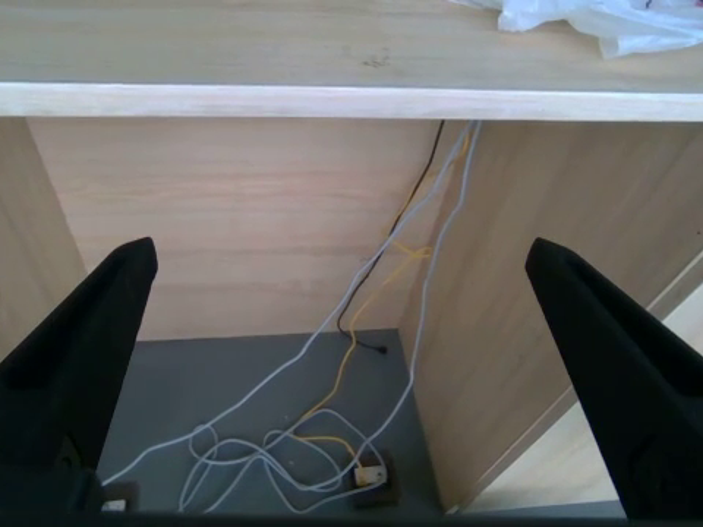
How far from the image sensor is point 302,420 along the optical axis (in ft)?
3.57

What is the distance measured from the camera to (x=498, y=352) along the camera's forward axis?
799mm

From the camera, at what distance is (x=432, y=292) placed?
1041 millimetres

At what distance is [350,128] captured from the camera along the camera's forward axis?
0.84 m

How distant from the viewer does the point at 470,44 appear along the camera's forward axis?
29.9 cm

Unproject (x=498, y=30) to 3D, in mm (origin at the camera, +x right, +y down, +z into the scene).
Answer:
(92, -147, 320)

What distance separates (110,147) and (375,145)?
44.5 cm

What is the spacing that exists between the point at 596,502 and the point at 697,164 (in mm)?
753

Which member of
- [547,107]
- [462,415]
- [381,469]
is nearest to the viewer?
[547,107]

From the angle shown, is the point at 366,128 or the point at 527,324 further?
the point at 366,128

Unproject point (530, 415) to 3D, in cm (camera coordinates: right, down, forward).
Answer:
(25.6, 21.8, 72.3)

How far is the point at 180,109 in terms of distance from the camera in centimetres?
23.6

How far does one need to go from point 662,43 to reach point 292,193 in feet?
2.20

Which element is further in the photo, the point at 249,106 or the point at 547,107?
the point at 547,107

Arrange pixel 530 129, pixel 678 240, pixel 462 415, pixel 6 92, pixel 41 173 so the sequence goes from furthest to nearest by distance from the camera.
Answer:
pixel 462 415 > pixel 41 173 > pixel 530 129 > pixel 678 240 > pixel 6 92

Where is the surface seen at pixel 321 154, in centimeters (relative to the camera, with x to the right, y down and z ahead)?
(-5.3, -18.9, 85.6)

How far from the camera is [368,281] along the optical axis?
1.12 meters

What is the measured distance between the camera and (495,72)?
0.908ft

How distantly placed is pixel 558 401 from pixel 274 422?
63.0 centimetres

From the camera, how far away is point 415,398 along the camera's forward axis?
1.16 m

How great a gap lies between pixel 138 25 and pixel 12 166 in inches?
21.88

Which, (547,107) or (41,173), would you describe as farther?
(41,173)

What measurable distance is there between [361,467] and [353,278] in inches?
15.96
